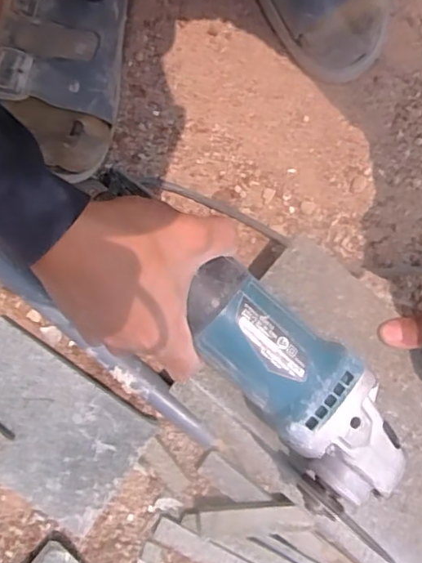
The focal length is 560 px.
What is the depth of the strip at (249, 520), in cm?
42.2
